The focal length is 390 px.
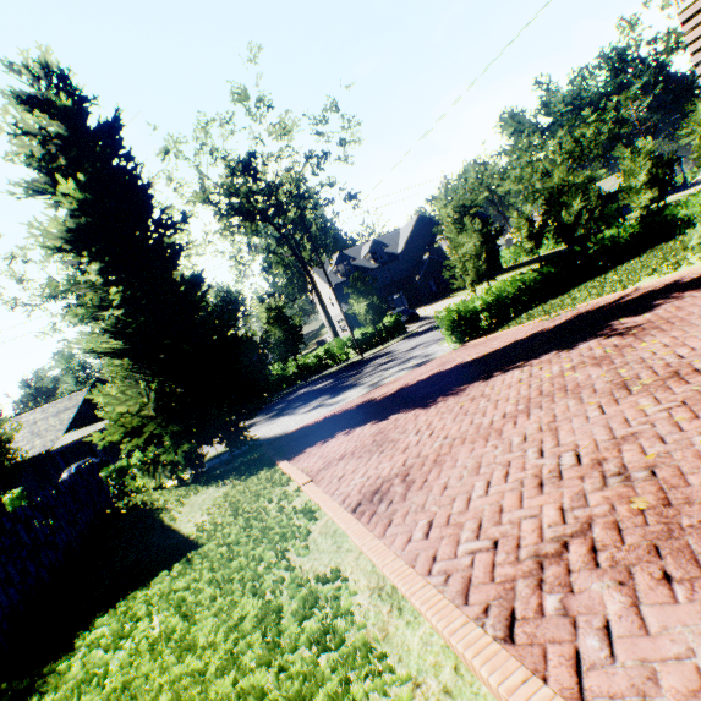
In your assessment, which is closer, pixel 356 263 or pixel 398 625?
pixel 398 625

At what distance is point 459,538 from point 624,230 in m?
24.4

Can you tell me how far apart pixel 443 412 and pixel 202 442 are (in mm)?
8133

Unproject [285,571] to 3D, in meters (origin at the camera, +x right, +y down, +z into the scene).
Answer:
(-0.67, 2.28, 3.94)

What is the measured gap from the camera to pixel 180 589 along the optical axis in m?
4.40

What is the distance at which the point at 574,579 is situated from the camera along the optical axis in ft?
8.02

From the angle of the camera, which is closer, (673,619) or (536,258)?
(673,619)

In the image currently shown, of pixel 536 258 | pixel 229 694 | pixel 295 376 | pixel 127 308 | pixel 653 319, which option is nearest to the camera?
pixel 229 694

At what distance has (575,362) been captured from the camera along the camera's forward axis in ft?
21.6

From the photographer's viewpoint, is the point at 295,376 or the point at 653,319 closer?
the point at 653,319

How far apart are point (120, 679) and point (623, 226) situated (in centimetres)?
2665

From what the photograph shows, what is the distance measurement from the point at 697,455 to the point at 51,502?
369 inches

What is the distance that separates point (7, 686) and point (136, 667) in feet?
5.98

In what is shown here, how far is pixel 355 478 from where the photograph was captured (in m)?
5.74

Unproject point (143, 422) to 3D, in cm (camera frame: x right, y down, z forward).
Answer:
(-666, 233, 1232)

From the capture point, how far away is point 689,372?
4.50 metres

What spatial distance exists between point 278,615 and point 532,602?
1.96 m

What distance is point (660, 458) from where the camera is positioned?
10.6 ft

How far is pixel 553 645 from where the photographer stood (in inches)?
82.3

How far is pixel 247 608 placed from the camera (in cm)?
341

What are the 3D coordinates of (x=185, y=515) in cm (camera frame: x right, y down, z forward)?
(-362, 362, 835)

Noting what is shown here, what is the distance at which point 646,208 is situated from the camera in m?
27.6

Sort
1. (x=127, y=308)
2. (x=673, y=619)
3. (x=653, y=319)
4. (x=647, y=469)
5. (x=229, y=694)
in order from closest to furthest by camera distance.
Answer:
(x=673, y=619) < (x=229, y=694) < (x=647, y=469) < (x=653, y=319) < (x=127, y=308)
